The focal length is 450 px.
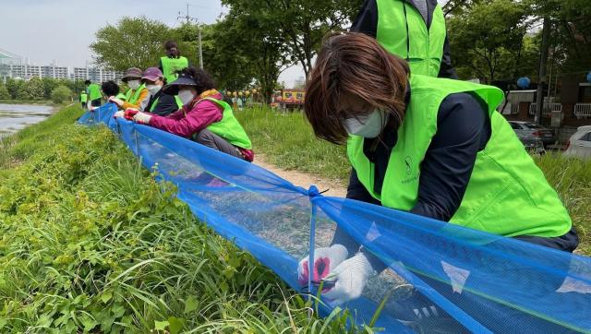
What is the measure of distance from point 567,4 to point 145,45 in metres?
22.8

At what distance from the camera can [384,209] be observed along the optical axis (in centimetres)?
124

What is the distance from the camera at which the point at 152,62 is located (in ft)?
83.8

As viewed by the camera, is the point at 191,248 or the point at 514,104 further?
the point at 514,104

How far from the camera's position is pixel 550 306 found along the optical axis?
1.02 meters

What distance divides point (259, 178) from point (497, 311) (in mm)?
1034

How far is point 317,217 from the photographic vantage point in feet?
5.02

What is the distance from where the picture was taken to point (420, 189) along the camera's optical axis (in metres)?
1.26

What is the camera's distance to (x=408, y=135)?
1284mm

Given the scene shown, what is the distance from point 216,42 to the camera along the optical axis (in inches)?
839

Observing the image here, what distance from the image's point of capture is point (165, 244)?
7.62 feet

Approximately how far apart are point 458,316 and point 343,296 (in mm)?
372

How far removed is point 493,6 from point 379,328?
20.5m

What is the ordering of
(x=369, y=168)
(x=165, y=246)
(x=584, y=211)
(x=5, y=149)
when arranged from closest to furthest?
(x=369, y=168), (x=165, y=246), (x=584, y=211), (x=5, y=149)

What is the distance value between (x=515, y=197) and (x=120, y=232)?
6.82ft

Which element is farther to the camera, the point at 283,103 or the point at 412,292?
the point at 283,103

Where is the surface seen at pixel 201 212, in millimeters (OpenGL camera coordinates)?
(-511, -249, -2438)

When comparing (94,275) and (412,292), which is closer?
(412,292)

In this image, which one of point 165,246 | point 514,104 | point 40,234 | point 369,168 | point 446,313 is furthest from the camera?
point 514,104

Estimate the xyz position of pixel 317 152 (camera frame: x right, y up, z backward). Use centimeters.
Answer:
(31, 20, -631)

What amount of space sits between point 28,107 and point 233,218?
64.2 metres

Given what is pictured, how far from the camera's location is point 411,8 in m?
2.55

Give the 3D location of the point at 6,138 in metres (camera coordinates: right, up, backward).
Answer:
(-10.61, 1.04, -16.44)
